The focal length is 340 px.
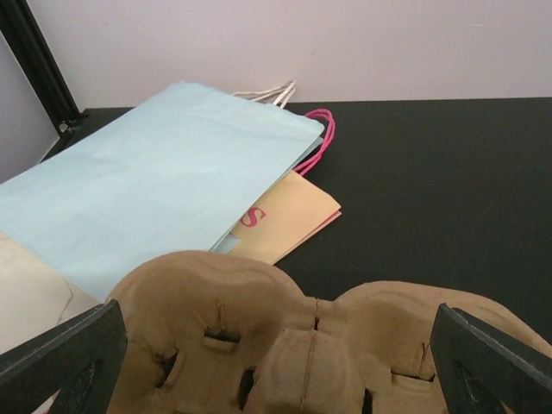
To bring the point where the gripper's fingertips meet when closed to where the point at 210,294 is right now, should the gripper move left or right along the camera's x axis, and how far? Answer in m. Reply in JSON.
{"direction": "left", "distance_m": 0.037}

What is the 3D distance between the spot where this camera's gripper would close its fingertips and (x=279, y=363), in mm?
60

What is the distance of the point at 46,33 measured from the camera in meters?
0.421

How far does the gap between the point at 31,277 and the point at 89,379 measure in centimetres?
21.2

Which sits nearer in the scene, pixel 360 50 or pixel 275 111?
pixel 275 111

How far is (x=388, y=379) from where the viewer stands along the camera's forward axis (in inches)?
6.97

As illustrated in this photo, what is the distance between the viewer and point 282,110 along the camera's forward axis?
14.70 inches

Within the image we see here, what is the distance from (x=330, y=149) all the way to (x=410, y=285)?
0.234 m

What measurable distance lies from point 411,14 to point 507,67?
0.159 metres

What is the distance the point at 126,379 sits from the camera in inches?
6.46

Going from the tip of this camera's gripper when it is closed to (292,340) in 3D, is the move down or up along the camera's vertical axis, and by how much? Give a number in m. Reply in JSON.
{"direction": "down", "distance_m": 0.026}

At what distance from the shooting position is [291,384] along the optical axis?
5.47 inches

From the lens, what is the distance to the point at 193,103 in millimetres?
384

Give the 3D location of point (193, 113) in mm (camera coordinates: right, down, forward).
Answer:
(-92, -105, 371)

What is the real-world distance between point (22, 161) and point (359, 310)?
0.455 m

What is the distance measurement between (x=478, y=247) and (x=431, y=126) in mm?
193

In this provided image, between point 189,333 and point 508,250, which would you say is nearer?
point 189,333

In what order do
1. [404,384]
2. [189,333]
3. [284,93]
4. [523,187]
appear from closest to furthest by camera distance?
[404,384]
[189,333]
[523,187]
[284,93]

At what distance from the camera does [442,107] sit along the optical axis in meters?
0.443

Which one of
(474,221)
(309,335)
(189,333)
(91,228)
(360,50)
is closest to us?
(309,335)

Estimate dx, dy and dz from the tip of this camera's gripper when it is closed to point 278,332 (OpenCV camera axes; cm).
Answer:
(0.0, 2.7, 7.0)

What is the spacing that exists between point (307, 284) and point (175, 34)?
0.355 meters

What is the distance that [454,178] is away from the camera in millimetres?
336

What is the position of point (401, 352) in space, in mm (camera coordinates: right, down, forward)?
(65, 75, 175)

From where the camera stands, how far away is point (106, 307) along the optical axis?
0.088 metres

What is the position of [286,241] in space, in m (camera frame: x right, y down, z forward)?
(0.008, 0.026, 0.278)

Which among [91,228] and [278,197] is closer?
[91,228]
